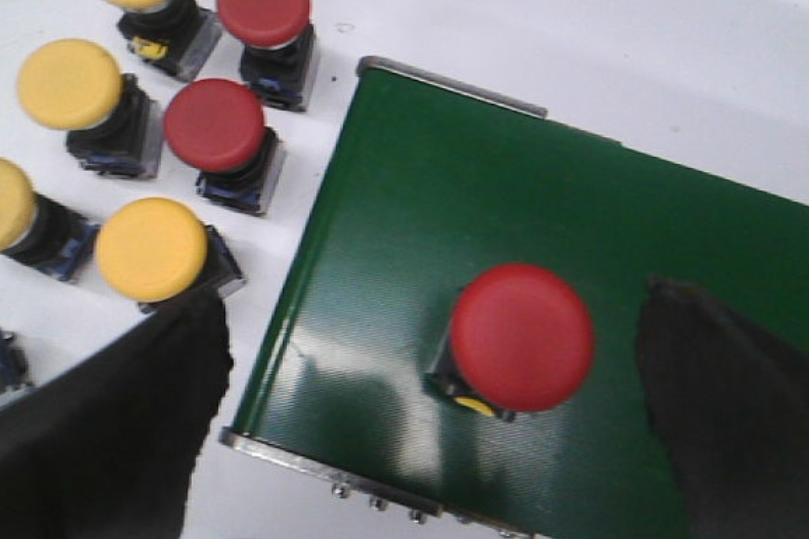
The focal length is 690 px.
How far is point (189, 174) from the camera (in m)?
0.336
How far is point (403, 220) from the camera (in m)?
0.267
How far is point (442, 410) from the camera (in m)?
0.248
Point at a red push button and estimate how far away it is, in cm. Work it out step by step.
Position in the image: (214, 126)
Edge pixels: (164, 125), (263, 125)
Size in the image = 263 - 164 = 99 px
True size ≈ 3.7 cm
Distance from the camera = focal length · true size / size in the image = 690 · 3.7 / 99 = 25.8 cm
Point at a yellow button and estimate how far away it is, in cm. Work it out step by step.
Position in the image: (153, 242)
Edge pixels: (116, 212), (188, 285)
Size in the image = √((188 - 116)² + (285 - 212)²) = 103 px
True size ≈ 3.8 cm
Distance from the camera = focal length · true size / size in the image = 690 · 3.8 / 103 = 25.5 cm
